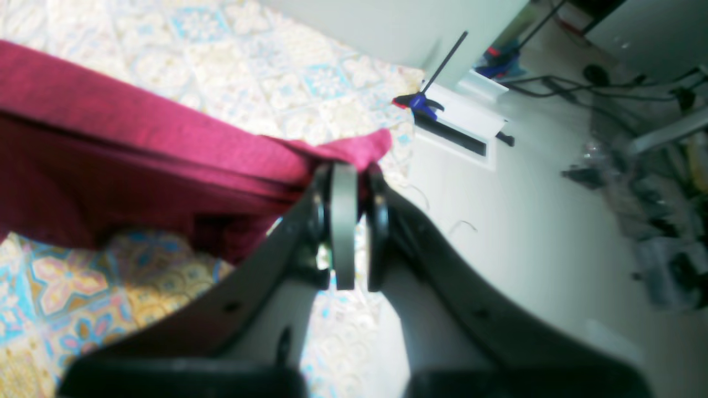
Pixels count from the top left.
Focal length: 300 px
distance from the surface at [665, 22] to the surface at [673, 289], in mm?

About 657 mm, straight-line.

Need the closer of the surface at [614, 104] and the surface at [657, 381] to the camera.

Closer: the surface at [657, 381]

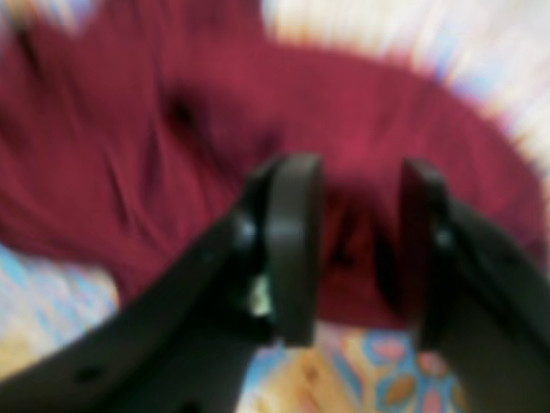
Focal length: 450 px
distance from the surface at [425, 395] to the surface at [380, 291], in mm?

About 48 mm, straight-line.

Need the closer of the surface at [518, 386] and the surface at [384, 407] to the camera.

Closer: the surface at [518, 386]

